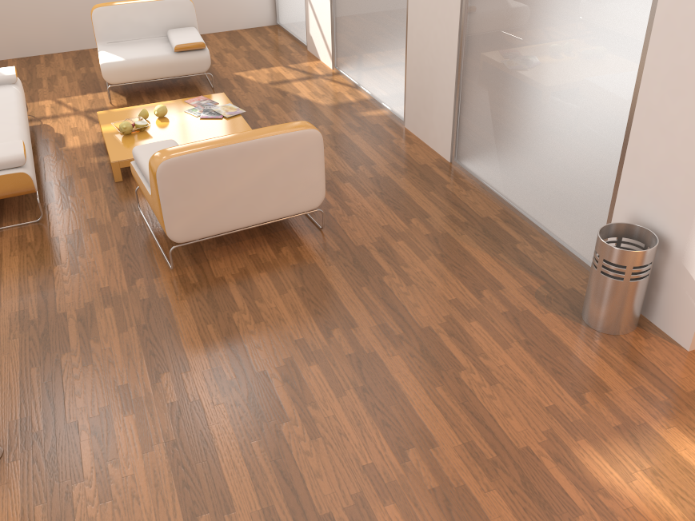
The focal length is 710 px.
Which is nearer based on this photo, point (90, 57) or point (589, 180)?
point (589, 180)

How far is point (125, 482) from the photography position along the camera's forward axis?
2.59 metres

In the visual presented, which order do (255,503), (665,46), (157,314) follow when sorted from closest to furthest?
(255,503), (665,46), (157,314)

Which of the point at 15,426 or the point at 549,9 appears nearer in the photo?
the point at 15,426

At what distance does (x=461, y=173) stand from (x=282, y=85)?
89.4 inches

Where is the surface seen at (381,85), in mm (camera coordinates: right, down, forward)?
(268, -1406, 5690)

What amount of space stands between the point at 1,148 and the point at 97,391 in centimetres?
194

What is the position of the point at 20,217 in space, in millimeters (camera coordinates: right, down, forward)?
(-2013, -263, 4307)

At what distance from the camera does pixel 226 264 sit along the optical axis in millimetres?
3815

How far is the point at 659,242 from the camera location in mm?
3182

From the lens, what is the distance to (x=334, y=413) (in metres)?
2.87

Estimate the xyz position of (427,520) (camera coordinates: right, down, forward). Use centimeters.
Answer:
(27, 89, 244)

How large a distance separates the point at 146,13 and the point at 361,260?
149 inches

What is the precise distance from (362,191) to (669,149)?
195cm

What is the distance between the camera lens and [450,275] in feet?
12.1

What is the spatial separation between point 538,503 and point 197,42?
479 centimetres

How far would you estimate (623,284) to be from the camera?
10.2 ft

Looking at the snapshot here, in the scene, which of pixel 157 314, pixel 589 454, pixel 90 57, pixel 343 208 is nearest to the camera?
pixel 589 454

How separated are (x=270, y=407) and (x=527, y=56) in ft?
7.56

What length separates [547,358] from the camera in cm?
313

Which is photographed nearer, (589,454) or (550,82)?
(589,454)

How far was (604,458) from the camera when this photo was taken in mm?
2659

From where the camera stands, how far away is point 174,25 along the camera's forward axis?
637 centimetres
